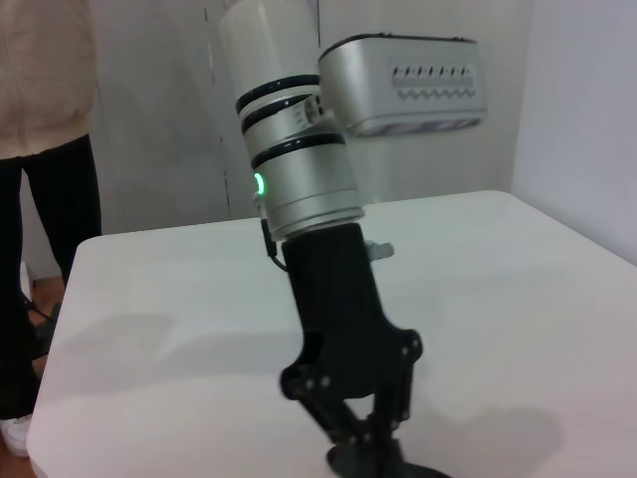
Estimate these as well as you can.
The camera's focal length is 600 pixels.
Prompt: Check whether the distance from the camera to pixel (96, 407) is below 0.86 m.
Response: Yes

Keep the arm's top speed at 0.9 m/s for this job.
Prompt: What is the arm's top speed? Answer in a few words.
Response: 0.9 m/s

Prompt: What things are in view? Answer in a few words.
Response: Robot arm, black gripper, white table, person, grey wall

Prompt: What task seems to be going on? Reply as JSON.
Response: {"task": "unclear; a robot arm is over an otherwise empty white table"}

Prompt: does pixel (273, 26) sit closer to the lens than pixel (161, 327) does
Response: Yes

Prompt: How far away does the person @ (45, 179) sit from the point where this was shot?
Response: The person @ (45, 179) sits about 1.375 m away.

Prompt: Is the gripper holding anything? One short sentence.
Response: The gripper doesn't appear to be holding anything.

